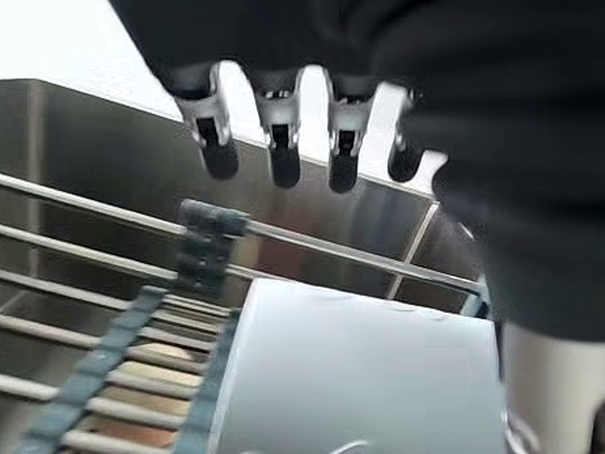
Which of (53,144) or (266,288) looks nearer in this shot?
(266,288)

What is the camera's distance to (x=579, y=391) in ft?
0.215

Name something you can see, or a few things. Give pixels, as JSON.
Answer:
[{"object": "pale cup", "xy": [355, 401]}]

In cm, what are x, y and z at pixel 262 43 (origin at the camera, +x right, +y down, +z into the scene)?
(-0.7, -3.5, 8.5)

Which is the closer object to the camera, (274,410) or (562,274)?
(562,274)

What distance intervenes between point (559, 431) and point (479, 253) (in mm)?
40

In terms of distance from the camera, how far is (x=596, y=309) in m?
0.058

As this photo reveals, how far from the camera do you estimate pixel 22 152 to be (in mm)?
377

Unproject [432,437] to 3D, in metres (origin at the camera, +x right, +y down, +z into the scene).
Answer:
(0.041, 0.066, 0.119)

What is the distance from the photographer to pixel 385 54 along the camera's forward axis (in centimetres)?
6.5

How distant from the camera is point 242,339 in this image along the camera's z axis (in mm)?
108

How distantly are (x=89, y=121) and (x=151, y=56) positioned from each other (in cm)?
33.4

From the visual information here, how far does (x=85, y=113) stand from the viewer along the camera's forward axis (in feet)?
1.259

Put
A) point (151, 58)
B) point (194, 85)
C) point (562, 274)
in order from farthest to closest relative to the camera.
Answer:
1. point (194, 85)
2. point (151, 58)
3. point (562, 274)

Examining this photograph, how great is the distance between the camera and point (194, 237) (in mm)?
203

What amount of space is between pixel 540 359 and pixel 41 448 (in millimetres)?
113

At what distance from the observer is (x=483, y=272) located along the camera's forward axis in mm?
74

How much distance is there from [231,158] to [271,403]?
0.105m
